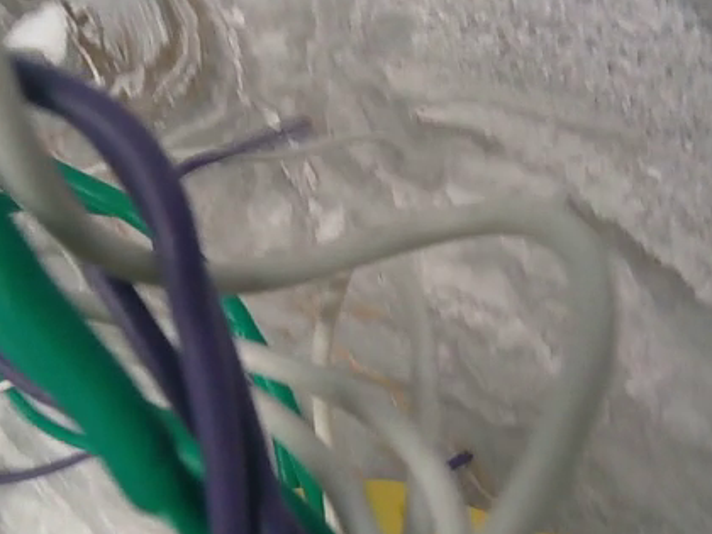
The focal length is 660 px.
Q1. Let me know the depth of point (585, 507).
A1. The depth is 12.0 centimeters.

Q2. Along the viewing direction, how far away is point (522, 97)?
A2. 14.7 centimeters, roughly.

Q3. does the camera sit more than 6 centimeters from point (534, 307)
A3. Yes

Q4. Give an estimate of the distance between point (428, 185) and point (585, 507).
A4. About 7.1 centimeters apart.

